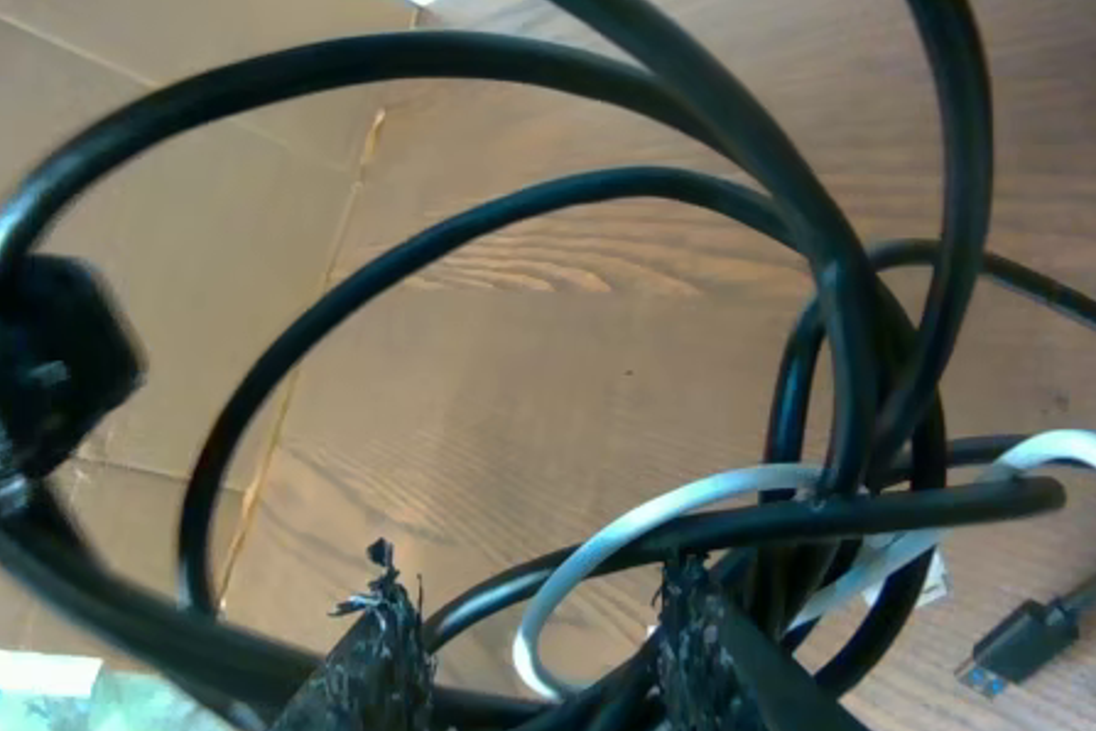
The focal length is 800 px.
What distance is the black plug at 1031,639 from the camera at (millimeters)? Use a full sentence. Relative to the camera, the black plug at 1031,639 sits at a depth of 246 millimeters.
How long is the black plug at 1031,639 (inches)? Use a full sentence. Lengthwise, the black plug at 1031,639 comes in at around 1.6 inches.
